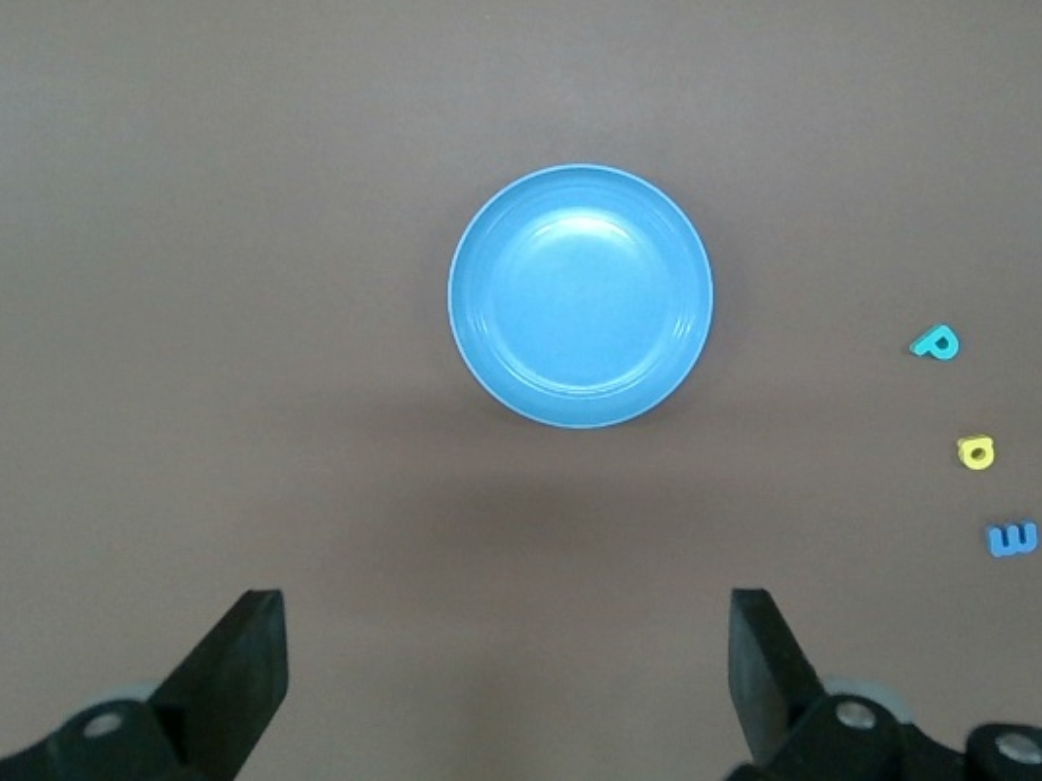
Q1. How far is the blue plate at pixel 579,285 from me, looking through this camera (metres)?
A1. 0.579

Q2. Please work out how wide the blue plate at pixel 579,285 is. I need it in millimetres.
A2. 196

